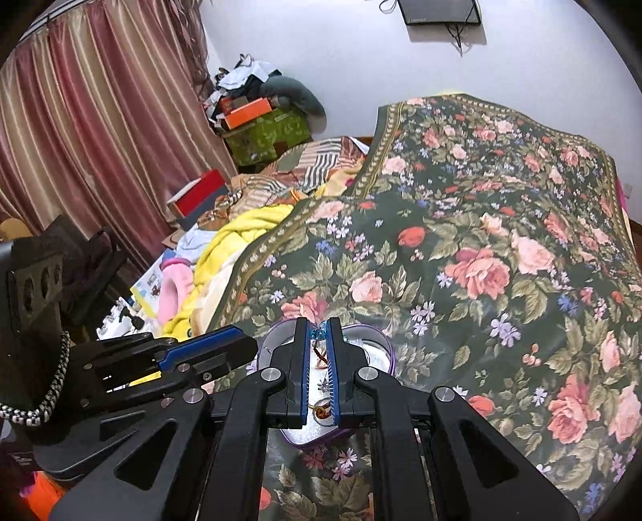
Say which is more distant from the camera: the spot at (252, 80) or the spot at (191, 137).
=> spot at (191, 137)
Please compute the straight-line distance between the spot at (252, 80) and the spot at (231, 368). Use millimeters. Number only.
=> 1568
how much further is the spot at (234, 255) than the spot at (248, 398) from the cam
Use millimeters. Number only.
=> 292
Which is at less depth: the spot at (340, 257) or the spot at (269, 117)?
=> spot at (340, 257)
What is the distance between the spot at (340, 257) and the spot at (191, 137), measured point to point? Use millimeters. Number only.
=> 1674
What's the distance to the spot at (231, 368) from the camera position? Use millimeters. Number only.
=> 129
Distance of the spot at (234, 255) relative to the spot at (248, 398)? Use millimeters. Number only.
=> 313
